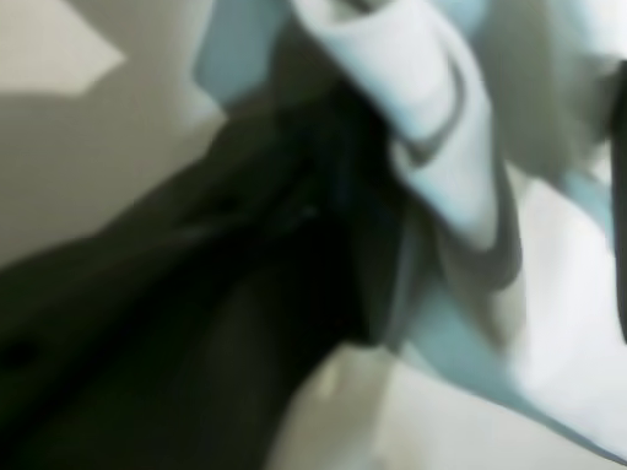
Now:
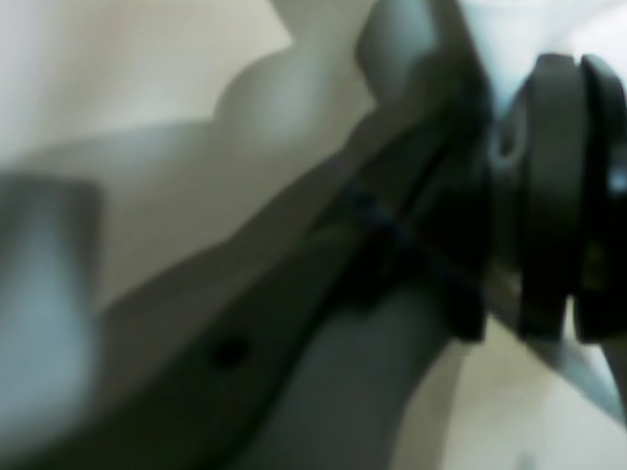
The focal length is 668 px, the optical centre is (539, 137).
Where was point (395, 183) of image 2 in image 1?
on the gripper
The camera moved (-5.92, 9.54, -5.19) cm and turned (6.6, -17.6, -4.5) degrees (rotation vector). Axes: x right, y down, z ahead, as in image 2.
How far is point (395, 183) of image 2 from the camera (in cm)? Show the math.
In image 1: it moves with the camera, so can't triangulate
Depth ≈ 9.0 cm
